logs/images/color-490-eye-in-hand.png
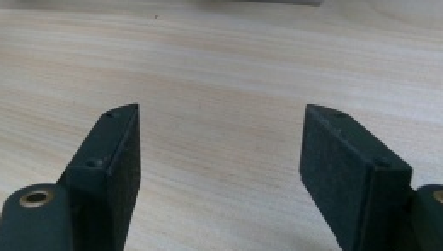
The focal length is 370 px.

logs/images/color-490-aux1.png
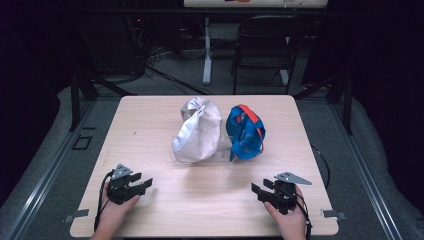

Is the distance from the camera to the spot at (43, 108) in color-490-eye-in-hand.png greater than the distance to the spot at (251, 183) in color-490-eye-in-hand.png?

Yes.

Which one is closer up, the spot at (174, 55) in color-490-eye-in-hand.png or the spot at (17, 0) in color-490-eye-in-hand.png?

The spot at (174, 55) in color-490-eye-in-hand.png, I think.

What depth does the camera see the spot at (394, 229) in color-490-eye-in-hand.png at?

Somewhere near 3.0 in.

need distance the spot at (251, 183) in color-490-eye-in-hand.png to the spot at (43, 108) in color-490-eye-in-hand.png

I'd say 4.9 in.

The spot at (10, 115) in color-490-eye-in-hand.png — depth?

It's roughly 7.8 in from the lens.

